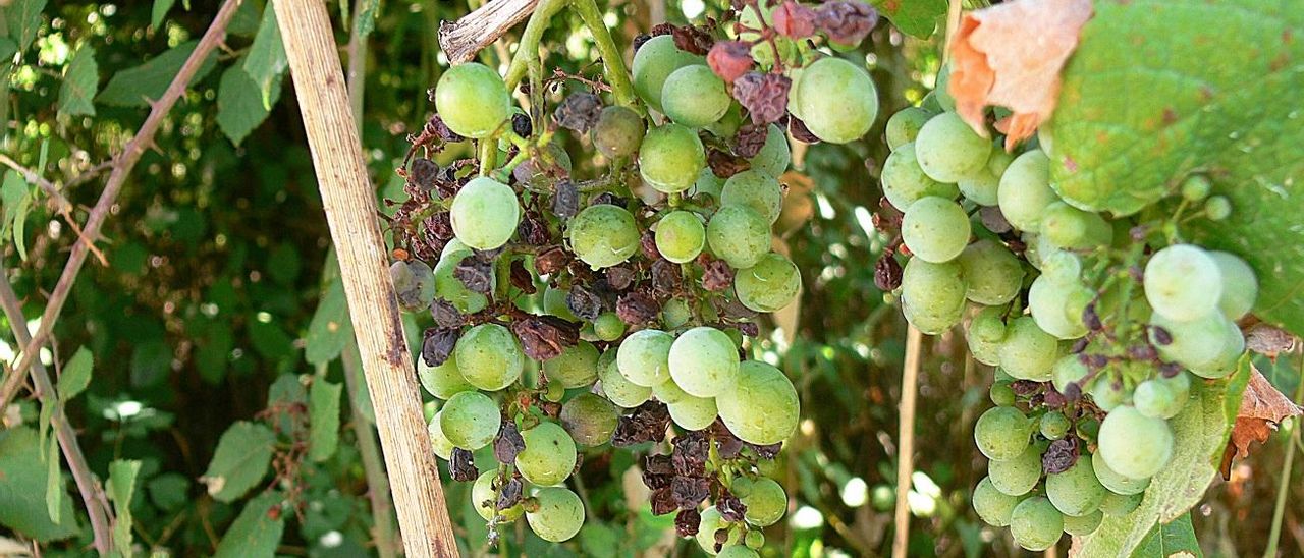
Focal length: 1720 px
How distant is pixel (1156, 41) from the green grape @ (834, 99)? I'd say 5.3 centimetres.
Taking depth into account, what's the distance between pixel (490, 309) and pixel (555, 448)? That's roughly 2.9 centimetres.
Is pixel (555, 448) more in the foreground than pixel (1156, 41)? No
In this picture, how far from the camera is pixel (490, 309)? Depth: 32.2 centimetres.
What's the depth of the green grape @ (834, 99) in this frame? I'd estimate 29.4 centimetres.
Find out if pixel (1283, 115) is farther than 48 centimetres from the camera No
